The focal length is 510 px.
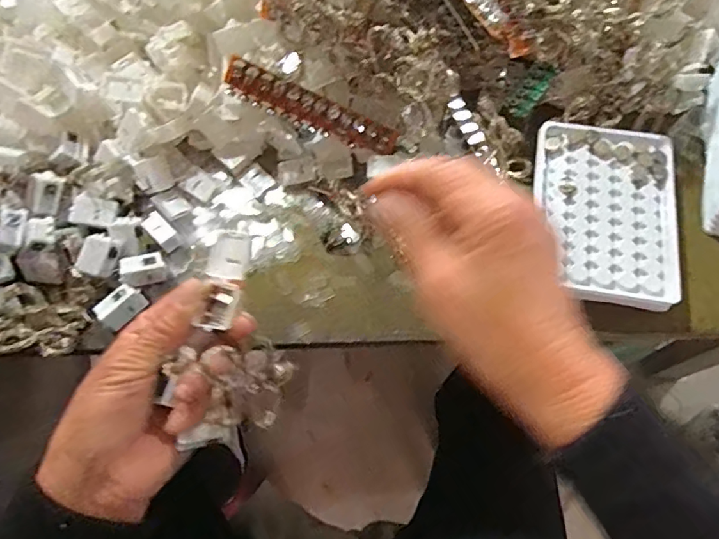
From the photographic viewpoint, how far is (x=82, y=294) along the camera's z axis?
37.1 cm

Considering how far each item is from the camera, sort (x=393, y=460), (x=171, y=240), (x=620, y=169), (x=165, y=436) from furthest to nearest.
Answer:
(x=393, y=460) > (x=171, y=240) > (x=620, y=169) > (x=165, y=436)

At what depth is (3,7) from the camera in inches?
16.32

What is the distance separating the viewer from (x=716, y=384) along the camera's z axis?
937 mm

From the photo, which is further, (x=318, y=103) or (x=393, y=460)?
(x=393, y=460)

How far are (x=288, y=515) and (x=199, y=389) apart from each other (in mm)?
297

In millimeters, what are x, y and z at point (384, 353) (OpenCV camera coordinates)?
(54, 162, 1016)

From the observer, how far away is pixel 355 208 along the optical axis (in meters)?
0.368

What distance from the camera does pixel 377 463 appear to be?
41.89 inches

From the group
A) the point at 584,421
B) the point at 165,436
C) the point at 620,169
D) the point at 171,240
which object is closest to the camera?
the point at 584,421

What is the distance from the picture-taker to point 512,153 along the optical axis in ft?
1.221

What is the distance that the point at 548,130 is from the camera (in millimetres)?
357

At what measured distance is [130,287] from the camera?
363mm

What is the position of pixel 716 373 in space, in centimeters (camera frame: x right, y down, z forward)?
(70.2, 20.4, 93.9)

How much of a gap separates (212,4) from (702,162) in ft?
1.294

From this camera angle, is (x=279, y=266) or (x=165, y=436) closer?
(x=165, y=436)

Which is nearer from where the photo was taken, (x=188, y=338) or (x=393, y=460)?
(x=188, y=338)

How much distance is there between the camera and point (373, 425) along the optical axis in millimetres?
1050

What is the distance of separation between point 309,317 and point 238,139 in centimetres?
14.7

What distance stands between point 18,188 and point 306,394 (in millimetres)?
671

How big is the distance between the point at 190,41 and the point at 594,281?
1.154 ft

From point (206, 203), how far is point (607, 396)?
1.002ft

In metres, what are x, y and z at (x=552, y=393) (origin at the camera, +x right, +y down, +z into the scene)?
(0.077, 0.049, 0.197)
